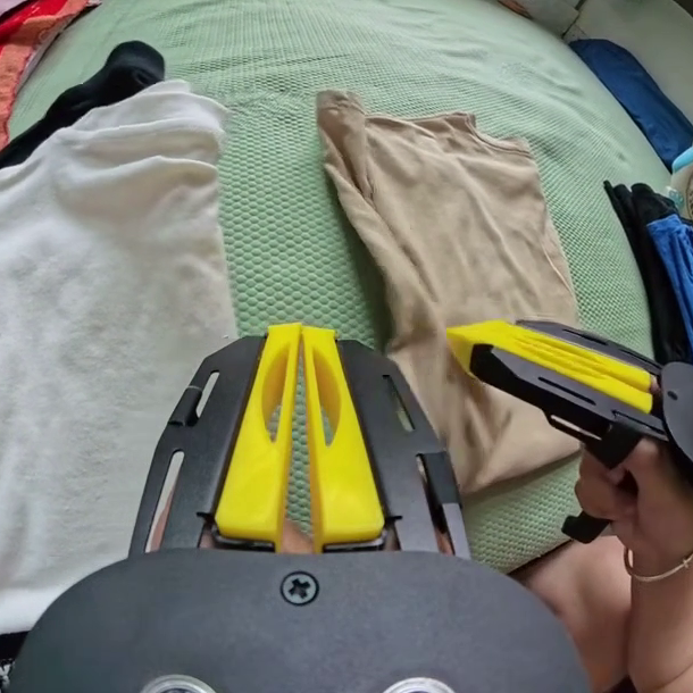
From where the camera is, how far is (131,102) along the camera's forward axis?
14.3 centimetres

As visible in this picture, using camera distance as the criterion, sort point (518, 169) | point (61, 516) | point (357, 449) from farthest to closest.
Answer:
point (518, 169) > point (61, 516) > point (357, 449)

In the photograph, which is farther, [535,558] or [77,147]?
[535,558]

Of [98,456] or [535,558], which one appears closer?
[98,456]

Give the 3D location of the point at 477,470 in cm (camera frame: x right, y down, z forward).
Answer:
(12.9, 11.9, 28.4)

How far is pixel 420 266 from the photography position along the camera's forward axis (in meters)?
0.30

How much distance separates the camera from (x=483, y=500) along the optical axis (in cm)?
29.8

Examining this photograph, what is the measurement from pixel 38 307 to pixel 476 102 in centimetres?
65.8

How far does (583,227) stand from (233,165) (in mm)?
528

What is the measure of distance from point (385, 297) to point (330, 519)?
0.835 ft

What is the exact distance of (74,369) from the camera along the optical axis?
0.15 meters

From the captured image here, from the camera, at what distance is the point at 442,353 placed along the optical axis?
29.0cm

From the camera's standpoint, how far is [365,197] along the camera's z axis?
30.0 centimetres

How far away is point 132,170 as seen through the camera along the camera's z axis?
0.478 feet

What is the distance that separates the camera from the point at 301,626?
0.134 ft

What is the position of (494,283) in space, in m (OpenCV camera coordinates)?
(0.163, -0.068, 0.328)

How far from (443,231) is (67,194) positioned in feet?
1.10

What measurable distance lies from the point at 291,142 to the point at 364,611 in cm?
39.9

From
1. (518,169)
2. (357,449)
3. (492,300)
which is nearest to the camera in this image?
(357,449)

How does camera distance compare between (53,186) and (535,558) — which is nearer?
(53,186)

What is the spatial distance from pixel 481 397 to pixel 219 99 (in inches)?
18.15

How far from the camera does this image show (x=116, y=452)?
162 millimetres

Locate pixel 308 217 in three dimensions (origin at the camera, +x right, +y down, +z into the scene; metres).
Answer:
(-0.036, -0.128, 0.299)
